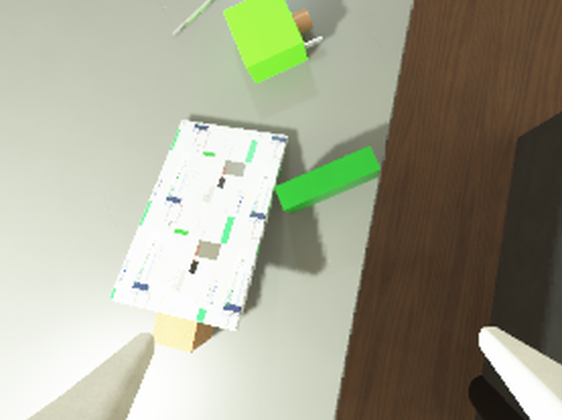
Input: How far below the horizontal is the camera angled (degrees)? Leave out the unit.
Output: 80
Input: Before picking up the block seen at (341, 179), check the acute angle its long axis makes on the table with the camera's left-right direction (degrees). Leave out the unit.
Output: 22
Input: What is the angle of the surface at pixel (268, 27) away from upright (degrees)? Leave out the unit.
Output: 90
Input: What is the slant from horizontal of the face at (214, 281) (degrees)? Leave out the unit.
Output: 19
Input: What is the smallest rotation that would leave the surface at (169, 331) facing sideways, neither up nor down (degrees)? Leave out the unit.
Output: 90
